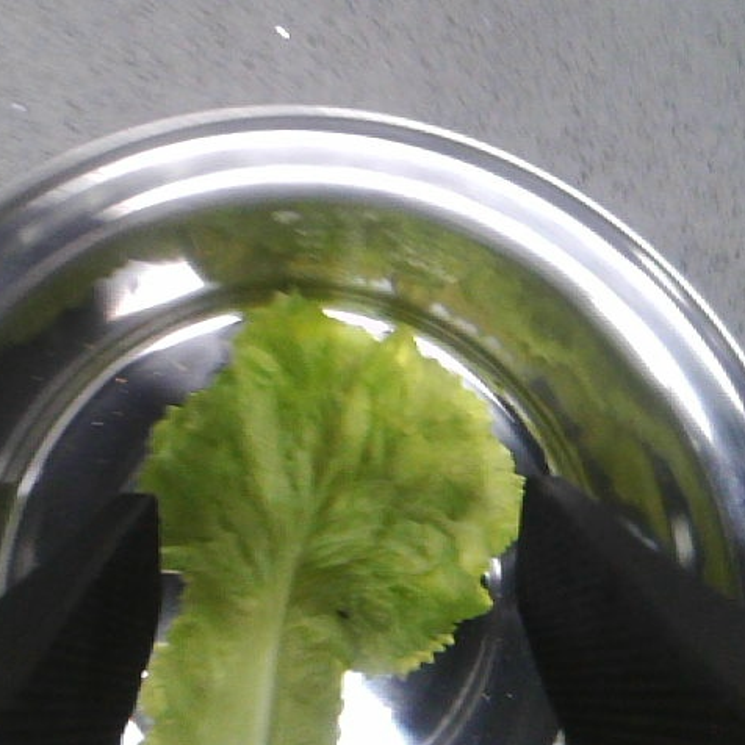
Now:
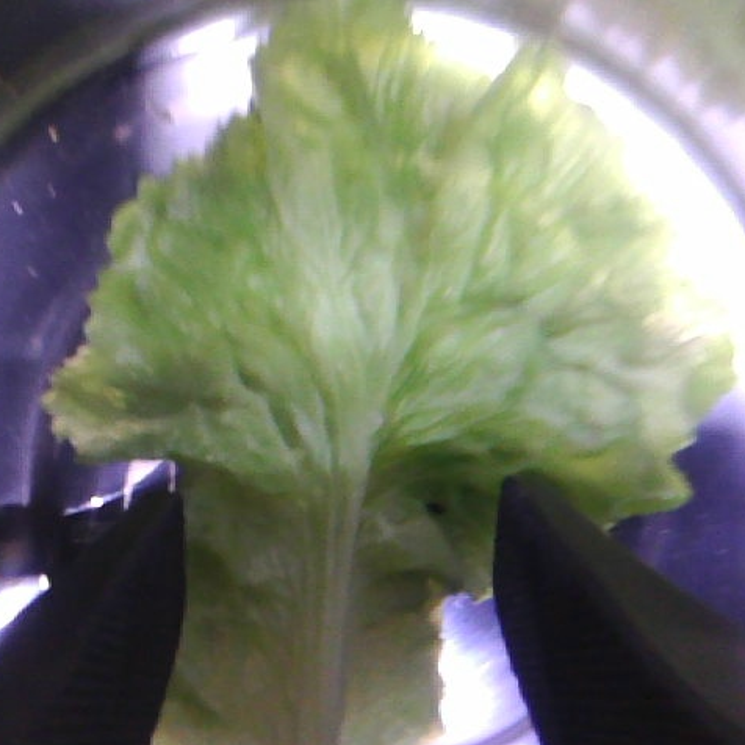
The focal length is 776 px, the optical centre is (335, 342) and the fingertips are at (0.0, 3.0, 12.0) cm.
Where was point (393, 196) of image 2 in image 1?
[311, 417]
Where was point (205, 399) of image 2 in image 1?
[199, 537]
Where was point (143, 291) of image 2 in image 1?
[167, 472]
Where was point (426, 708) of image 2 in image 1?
[327, 741]
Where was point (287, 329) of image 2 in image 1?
[248, 494]
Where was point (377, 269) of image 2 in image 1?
[301, 459]
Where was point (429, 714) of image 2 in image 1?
out of view
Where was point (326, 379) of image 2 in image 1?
[269, 524]
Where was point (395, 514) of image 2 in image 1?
[310, 610]
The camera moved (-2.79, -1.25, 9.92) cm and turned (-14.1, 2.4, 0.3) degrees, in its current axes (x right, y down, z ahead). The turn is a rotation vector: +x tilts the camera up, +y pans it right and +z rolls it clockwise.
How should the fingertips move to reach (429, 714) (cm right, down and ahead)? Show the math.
Same point in image 1: out of view, so can't triangulate
Depth by eye ≈ 13.2 cm
Right of the camera = (x − centre x) × depth / focal length = (429 − 335) × 13.2 / 776 = 1.6 cm
Down from the camera = (y − centre y) × depth / focal length = (714 − 342) × 13.2 / 776 = 6.3 cm
From the fingertips = (right, down, depth) − fingertips = (1.6, 6.3, 13.2) − (0.0, 3.0, 12.0) = (1.6, 3.3, 1.2) cm
Between the fingers? no
